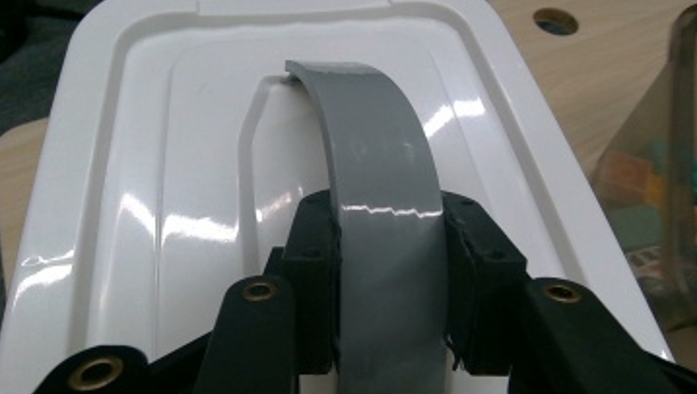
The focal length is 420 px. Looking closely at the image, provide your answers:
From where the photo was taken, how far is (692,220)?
0.581 ft

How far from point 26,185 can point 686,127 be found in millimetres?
430

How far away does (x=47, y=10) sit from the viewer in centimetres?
140.0

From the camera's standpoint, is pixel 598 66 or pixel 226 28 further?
pixel 598 66

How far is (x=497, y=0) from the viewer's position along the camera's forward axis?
480mm

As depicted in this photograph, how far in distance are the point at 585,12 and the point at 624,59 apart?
0.079 metres

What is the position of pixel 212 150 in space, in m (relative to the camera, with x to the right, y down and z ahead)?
(-0.065, -0.022, 0.201)

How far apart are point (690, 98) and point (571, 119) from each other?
170mm

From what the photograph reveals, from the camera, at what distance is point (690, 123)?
20.7 centimetres

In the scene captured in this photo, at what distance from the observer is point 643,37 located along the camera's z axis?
0.455 metres

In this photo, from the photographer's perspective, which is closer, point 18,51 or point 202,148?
point 202,148

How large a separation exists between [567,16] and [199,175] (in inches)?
18.31

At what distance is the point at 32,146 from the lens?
1.120 feet

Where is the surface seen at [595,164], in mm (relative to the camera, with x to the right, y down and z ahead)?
(210, -28, 356)

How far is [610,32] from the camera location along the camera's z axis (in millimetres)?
458

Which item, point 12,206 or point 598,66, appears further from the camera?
point 598,66

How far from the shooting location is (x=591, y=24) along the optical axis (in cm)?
46.4

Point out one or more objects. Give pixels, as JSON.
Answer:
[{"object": "white lid", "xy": [136, 214]}]
